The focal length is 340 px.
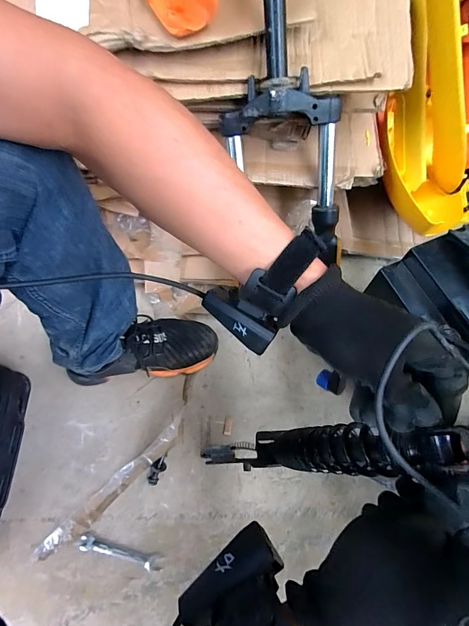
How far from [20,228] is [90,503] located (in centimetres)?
47.8

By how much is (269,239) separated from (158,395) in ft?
1.50

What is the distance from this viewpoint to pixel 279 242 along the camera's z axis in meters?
0.24

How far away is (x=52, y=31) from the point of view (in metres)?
0.20

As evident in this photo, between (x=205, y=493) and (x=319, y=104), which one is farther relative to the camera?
(x=205, y=493)

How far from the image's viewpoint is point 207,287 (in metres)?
0.67

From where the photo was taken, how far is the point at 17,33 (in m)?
0.18

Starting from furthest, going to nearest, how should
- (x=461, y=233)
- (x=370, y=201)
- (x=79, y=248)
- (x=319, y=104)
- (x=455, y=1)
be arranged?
(x=370, y=201)
(x=455, y=1)
(x=319, y=104)
(x=461, y=233)
(x=79, y=248)

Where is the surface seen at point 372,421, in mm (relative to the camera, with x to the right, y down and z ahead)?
(106, 83, 259)

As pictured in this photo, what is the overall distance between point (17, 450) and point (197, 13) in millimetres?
712

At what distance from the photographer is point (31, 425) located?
1.976 feet

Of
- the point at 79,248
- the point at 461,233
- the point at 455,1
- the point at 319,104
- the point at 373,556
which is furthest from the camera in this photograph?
the point at 455,1

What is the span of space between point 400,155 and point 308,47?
0.29 meters

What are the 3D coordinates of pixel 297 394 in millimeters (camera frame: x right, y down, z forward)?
(114, 147, 608)

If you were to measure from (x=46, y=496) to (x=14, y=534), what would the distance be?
68 mm

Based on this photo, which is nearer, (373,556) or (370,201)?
(373,556)

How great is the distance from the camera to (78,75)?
0.20 m

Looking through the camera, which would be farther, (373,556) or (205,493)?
(205,493)

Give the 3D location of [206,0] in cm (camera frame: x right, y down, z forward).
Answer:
(-3.3, -36.9, 39.7)

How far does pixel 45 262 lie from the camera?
30.4 centimetres

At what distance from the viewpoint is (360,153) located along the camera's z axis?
55.9 cm

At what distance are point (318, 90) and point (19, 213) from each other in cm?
42.9

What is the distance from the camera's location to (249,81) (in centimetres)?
45.8
